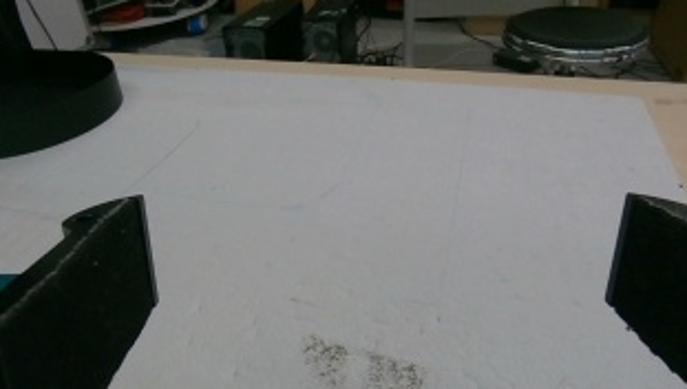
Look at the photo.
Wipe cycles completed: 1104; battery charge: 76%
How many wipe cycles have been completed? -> 1104 wipe cycles
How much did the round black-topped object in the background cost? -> I can't tell what it cost, since the photo doesn't show a price.
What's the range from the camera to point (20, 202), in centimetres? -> 29.7 cm from the camera.
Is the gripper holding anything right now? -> No, its two dark jaws are open with nothing between them but the white surface beyond.
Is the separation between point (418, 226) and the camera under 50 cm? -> yes
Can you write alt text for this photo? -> Two open black gripper jaws above a mostly bare white work surface, with dark equipment in the background.
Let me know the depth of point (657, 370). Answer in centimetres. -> I'd say 18.4 cm.
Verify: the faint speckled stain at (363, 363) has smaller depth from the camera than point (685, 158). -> yes
